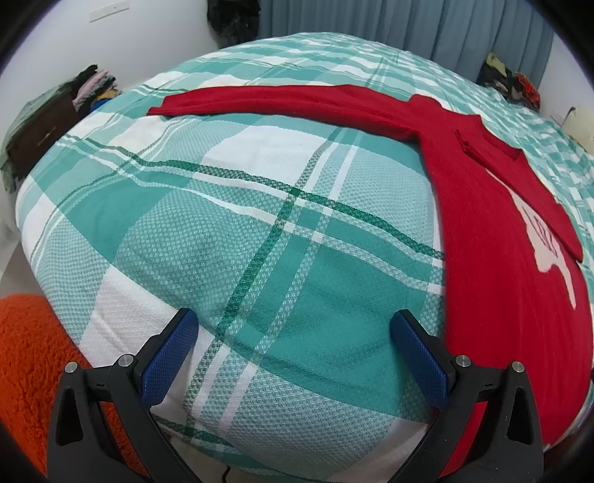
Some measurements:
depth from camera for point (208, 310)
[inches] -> Looks like 3.6 inches.
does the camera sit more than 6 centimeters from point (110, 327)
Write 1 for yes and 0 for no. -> 1
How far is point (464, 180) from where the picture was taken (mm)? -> About 155 millimeters.
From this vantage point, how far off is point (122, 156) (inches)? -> Depth: 6.8 inches.
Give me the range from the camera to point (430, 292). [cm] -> I'd estimate 10.3 centimeters.
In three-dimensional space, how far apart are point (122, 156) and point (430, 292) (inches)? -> The distance is about 11.1 inches.
